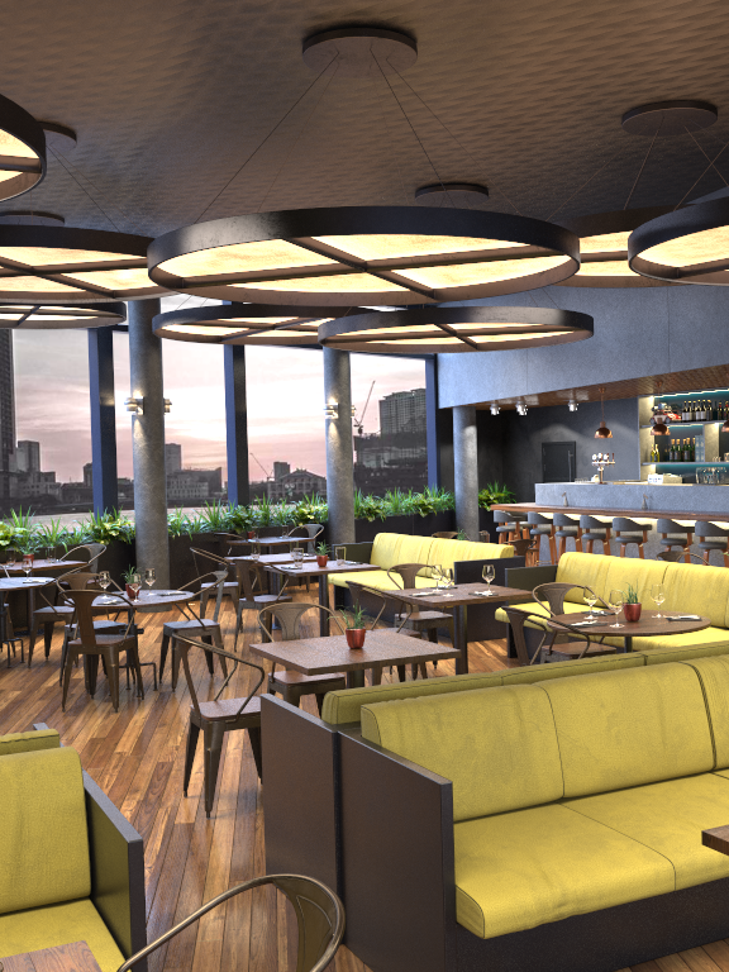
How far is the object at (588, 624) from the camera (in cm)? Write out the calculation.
Edge pixels: (566, 625), (602, 622)
Actual span ≈ 21.6 cm
Span in pixels = √((602 − 566)² + (625 − 622)²) = 36 px
Focal length ≈ 1120 px
Depth = focal length × actual span / span in pixels = 1120 × 21.6 / 36 = 672.0 cm
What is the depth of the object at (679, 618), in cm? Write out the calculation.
Edge pixels: (660, 616), (700, 616)
Actual span ≈ 24.5 cm
Span in pixels = 700 − 660 = 40 px
Depth = focal length × actual span / span in pixels = 1120 × 24.5 / 40 = 686.0 cm
